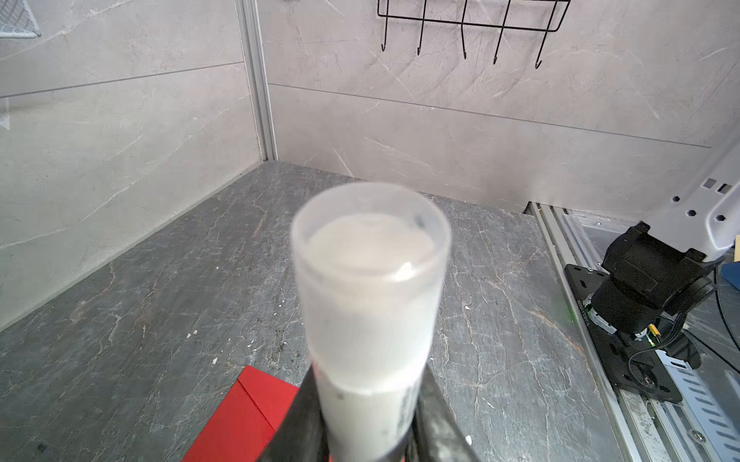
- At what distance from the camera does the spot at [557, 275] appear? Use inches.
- About 18 inches
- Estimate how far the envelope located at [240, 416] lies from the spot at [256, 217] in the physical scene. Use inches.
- About 13 inches
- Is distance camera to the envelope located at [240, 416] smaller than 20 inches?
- Yes
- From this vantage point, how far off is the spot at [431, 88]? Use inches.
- About 23 inches
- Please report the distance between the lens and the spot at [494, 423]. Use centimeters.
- About 27 centimeters
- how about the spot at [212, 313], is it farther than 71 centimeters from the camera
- No
